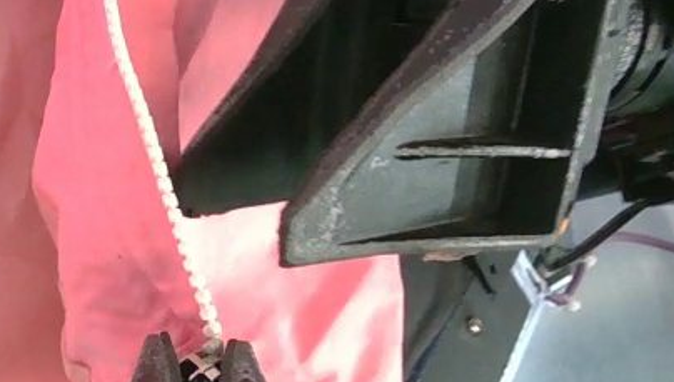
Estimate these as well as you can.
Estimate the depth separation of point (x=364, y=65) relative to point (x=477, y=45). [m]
0.031 meters farther.
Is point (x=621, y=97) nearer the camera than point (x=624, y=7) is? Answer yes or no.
no
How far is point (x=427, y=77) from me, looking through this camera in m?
Estimated at 0.166 meters.
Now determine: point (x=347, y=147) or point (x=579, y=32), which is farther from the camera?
That's point (x=579, y=32).
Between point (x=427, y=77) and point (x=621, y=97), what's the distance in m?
0.108 meters
